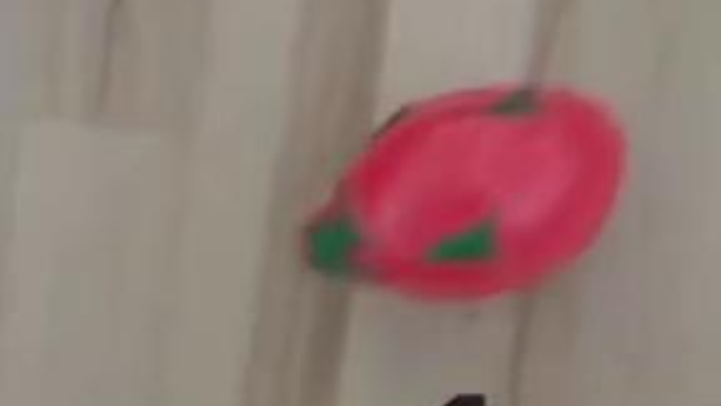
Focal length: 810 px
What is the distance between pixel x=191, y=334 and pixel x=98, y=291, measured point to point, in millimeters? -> 28 millimeters.
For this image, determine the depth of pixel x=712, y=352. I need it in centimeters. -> 19.6 centimeters.
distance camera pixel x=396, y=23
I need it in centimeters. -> 22.1 centimeters.
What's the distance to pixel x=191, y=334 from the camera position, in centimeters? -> 22.7 centimeters.
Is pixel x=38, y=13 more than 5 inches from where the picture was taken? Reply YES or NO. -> YES.
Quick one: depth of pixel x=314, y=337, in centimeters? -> 22.0 centimeters.
